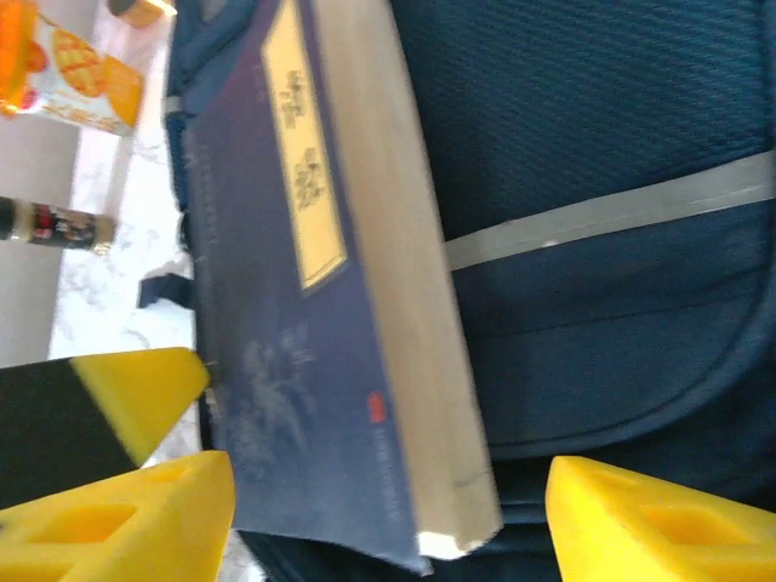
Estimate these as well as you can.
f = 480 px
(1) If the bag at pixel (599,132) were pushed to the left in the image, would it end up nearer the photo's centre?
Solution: yes
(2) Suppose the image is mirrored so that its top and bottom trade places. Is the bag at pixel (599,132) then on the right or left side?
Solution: right
